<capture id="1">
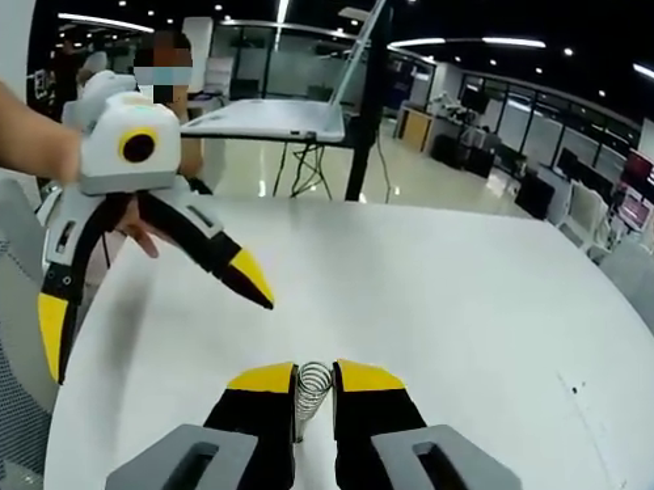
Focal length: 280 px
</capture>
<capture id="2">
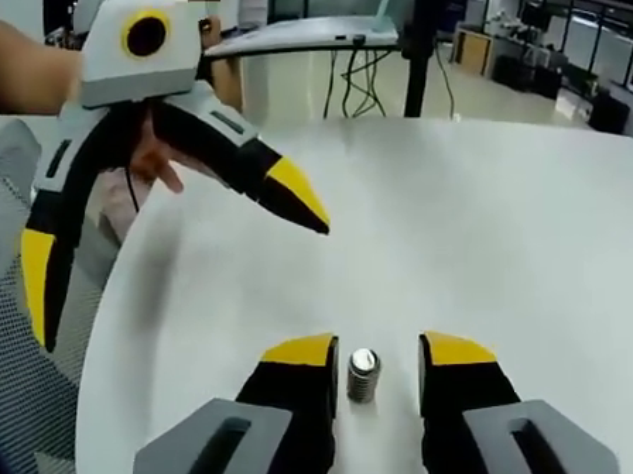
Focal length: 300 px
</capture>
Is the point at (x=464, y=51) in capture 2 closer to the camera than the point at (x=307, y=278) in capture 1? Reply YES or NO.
NO

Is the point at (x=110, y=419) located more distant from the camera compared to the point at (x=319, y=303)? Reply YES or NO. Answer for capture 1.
NO

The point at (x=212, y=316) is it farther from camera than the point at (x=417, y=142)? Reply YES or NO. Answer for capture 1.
NO

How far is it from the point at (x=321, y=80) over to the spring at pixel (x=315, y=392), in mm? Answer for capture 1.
5523 mm

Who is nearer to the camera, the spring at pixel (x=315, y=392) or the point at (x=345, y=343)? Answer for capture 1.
the spring at pixel (x=315, y=392)

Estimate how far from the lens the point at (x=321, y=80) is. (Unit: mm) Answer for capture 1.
4619 mm

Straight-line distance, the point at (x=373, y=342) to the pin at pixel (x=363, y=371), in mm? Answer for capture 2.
71 mm

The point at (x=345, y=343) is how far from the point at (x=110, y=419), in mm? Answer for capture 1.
239 mm

